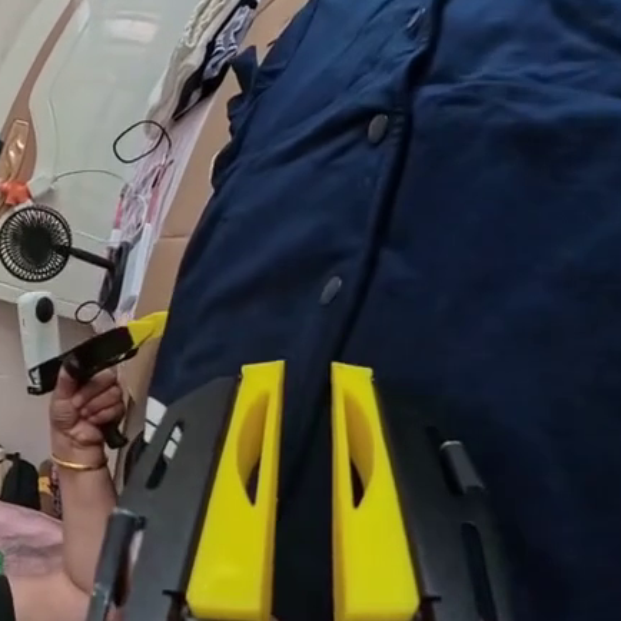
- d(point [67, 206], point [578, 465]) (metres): 1.479
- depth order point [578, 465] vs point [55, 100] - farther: point [55, 100]
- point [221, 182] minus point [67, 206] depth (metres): -0.703
